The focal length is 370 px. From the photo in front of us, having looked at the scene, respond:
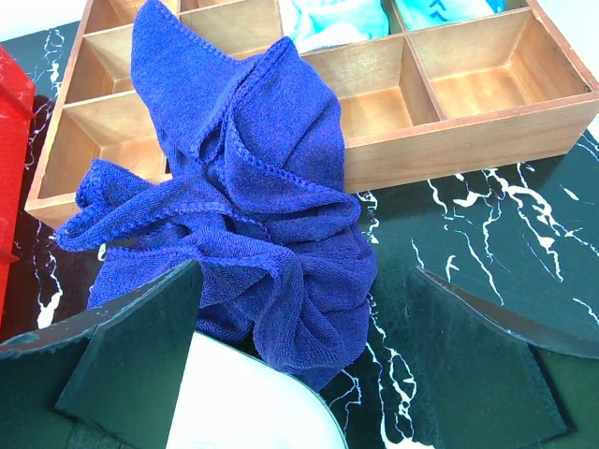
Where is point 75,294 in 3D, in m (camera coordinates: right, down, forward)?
(-0.153, 0.044, 0.244)

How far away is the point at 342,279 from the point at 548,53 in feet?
0.655

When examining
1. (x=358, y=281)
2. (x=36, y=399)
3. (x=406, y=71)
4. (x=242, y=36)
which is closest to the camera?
(x=36, y=399)

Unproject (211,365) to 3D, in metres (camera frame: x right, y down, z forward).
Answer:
(-0.045, 0.066, 0.177)

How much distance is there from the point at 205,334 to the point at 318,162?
107 millimetres

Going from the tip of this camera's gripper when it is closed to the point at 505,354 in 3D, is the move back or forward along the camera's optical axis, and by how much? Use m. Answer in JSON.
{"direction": "back", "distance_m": 0.074}

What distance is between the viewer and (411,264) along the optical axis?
0.222 metres

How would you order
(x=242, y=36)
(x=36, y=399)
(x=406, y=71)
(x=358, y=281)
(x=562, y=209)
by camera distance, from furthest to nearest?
(x=242, y=36)
(x=406, y=71)
(x=562, y=209)
(x=358, y=281)
(x=36, y=399)

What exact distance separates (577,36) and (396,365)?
291 mm

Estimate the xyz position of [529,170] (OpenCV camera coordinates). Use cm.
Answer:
(14.9, -3.8, 24.0)

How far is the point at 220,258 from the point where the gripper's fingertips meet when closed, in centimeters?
3.4

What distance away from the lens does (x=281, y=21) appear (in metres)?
0.265

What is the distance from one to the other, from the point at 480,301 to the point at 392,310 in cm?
11.1

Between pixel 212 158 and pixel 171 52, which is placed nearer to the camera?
pixel 212 158

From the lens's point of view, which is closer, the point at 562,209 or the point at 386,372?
the point at 386,372

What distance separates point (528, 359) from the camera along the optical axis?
6.7cm

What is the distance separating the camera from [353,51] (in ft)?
0.824

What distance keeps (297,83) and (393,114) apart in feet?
0.329

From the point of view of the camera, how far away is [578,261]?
208 millimetres

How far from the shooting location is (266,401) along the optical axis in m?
0.169

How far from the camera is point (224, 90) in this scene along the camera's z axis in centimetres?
21.9

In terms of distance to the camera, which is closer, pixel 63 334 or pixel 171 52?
pixel 63 334

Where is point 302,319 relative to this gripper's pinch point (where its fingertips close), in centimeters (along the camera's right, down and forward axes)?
(0.2, 2.2, 1.8)

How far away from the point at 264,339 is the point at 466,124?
0.522ft

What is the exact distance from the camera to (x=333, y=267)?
6.96 inches

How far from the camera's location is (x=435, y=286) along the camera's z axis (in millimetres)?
116

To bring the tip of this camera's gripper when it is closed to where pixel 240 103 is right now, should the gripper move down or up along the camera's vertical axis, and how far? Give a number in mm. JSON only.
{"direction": "up", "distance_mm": 84}
